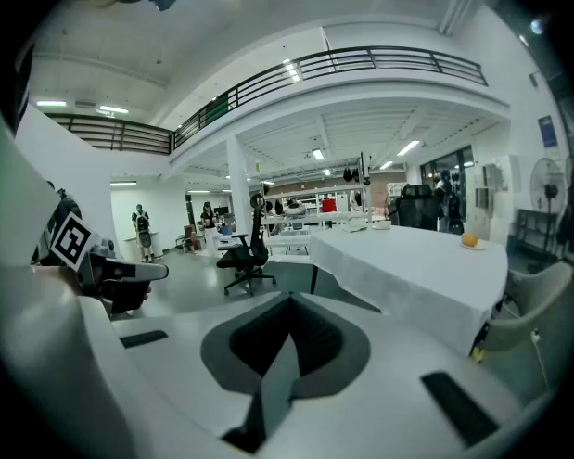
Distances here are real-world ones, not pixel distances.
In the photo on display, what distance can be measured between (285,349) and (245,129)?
9.227 feet

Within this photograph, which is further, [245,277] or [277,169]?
[277,169]

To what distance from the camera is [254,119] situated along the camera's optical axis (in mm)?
1847

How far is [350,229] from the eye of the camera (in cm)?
99.5

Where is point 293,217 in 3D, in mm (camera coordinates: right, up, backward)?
(101, 188, -2151)

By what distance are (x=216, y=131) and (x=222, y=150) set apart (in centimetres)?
46.1

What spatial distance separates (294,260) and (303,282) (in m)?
0.777

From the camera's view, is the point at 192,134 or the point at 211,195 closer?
the point at 192,134

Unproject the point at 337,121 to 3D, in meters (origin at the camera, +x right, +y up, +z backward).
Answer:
(0.969, 2.112, -2.193)

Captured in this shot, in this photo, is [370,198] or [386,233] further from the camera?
[370,198]

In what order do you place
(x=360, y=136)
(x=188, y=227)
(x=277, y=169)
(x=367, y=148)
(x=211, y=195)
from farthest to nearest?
(x=211, y=195)
(x=188, y=227)
(x=367, y=148)
(x=360, y=136)
(x=277, y=169)

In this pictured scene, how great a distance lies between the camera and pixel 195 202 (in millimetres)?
4645

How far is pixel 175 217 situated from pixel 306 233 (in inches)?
174.25

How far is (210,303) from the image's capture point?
1337mm

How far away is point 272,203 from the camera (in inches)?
112.89

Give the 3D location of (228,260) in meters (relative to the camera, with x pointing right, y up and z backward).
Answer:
(-0.606, -0.320, -1.376)

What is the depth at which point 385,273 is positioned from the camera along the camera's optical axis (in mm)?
413

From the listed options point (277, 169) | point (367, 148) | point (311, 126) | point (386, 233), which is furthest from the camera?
point (367, 148)

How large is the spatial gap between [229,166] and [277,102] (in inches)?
51.39

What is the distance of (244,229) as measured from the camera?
2341mm

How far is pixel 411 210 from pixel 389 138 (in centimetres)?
291.2

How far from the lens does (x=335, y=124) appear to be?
91.51 inches

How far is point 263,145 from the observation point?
3083 mm
